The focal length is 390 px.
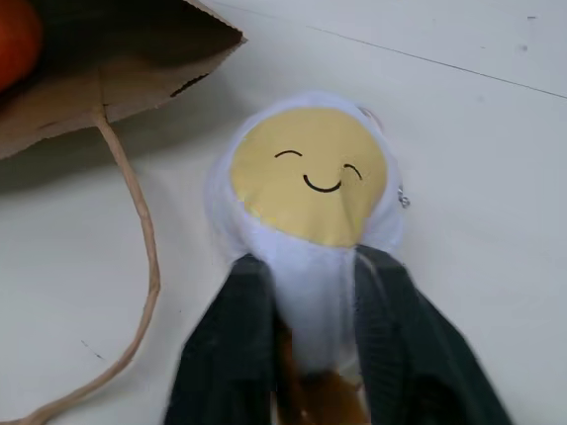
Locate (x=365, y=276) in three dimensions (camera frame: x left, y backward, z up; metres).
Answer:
(-0.017, -0.080, -0.013)

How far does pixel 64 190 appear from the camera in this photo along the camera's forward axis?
140 mm

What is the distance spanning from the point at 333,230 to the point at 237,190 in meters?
0.027

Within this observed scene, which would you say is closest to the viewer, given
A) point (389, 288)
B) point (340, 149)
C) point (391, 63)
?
point (389, 288)

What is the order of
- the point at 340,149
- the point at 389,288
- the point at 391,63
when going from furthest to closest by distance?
the point at 391,63 → the point at 340,149 → the point at 389,288

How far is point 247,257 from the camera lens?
0.293ft

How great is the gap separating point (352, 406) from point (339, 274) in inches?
1.14

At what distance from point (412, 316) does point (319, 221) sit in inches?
1.20

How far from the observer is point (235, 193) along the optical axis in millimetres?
99

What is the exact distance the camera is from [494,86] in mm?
207

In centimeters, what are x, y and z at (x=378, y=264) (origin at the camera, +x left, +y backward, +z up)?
(-1.9, -8.1, -1.1)

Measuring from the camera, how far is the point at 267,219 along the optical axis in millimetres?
91

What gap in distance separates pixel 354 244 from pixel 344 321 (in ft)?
0.059

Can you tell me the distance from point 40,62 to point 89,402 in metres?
0.132

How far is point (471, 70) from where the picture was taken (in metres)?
0.214

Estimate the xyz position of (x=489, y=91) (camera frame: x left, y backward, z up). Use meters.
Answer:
(-0.106, -0.204, 0.063)

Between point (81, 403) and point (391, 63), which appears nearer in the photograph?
point (81, 403)

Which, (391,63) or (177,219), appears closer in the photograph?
(177,219)

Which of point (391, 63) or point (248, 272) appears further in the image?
point (391, 63)

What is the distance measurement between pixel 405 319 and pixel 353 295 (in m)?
0.019

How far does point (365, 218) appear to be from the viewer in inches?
4.05

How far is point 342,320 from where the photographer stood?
8.9cm

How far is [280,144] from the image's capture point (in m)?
0.105
